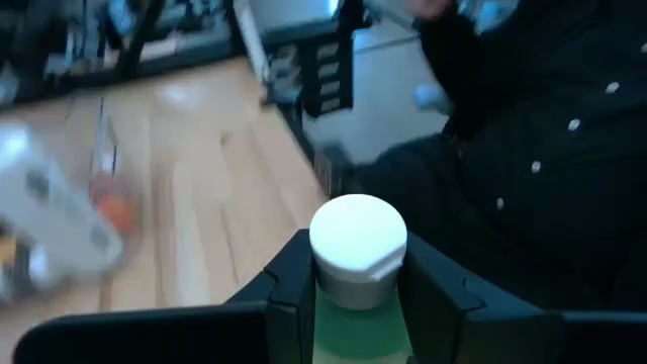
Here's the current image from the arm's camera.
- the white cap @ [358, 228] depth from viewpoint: 9 centimeters.
